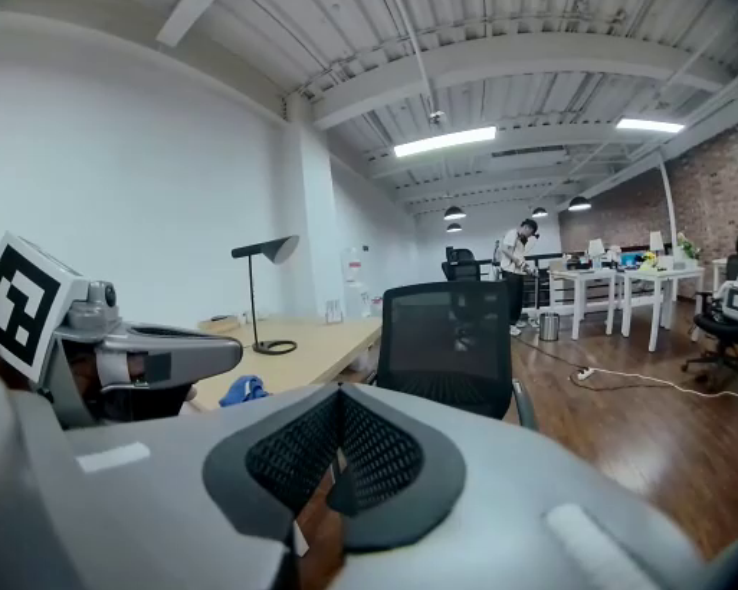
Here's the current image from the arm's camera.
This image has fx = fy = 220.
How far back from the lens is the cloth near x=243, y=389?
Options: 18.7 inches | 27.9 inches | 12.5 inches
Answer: 18.7 inches
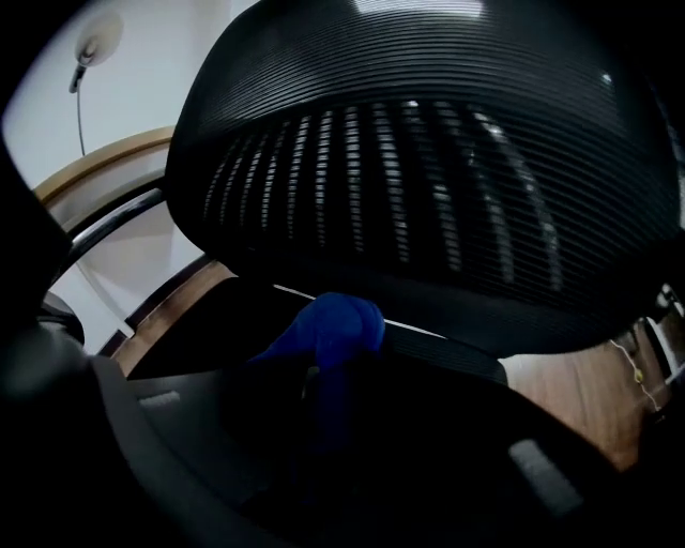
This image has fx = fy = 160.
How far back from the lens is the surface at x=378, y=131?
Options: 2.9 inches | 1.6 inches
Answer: 2.9 inches
